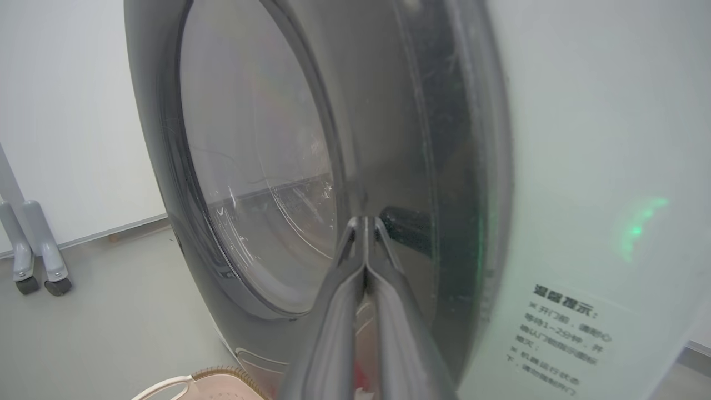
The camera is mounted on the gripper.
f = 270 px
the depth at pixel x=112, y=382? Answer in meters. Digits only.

0.542

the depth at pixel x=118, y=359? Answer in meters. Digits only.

0.600

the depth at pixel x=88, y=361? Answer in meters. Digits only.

0.591

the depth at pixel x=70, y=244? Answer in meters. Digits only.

0.786

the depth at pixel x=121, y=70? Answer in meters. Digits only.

0.804

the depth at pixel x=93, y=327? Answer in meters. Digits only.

0.692

